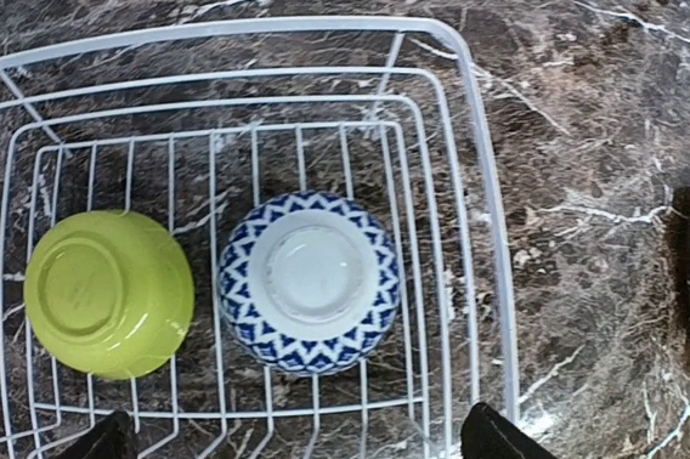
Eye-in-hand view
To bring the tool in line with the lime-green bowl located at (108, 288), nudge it left.
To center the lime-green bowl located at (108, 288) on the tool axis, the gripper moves 10.1 cm left and 3.4 cm down.
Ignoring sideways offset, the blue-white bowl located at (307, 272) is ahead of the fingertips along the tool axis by 11.2 cm.
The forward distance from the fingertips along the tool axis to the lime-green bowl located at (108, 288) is 11.0 cm.
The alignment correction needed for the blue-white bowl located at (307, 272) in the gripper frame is 0.5 cm right and 2.2 cm down.
